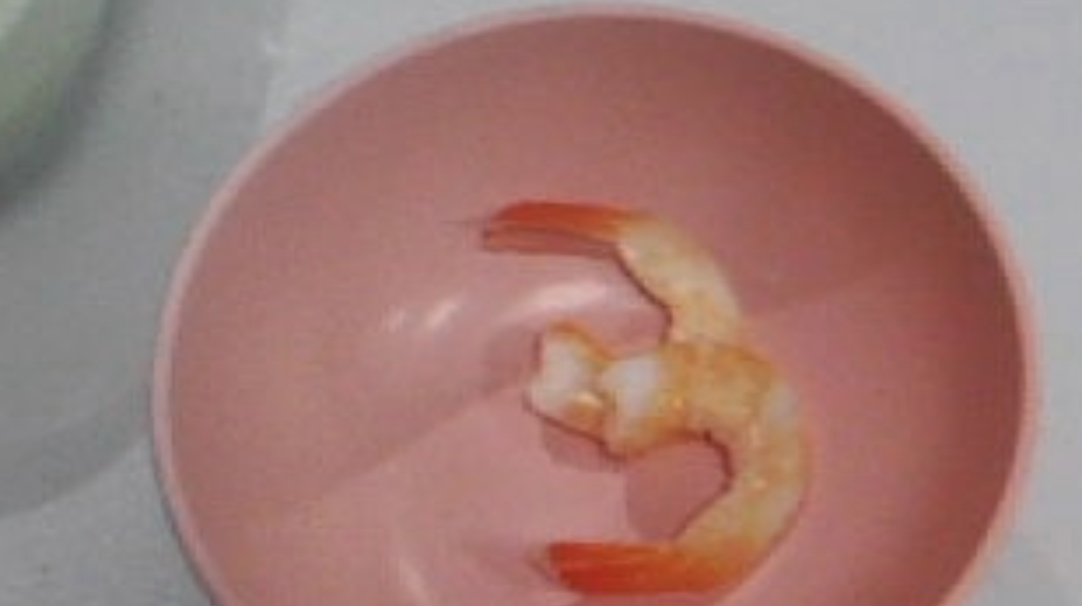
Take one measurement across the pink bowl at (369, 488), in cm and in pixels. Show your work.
Physical size ≈ 13.6 cm
Opposite edges: (154, 428), (1030, 352)
Apparent size = √((1030 - 154)² + (428 - 352)²) = 879 px
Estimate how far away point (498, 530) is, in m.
0.309
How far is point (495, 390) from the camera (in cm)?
32.0
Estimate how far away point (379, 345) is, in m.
0.312
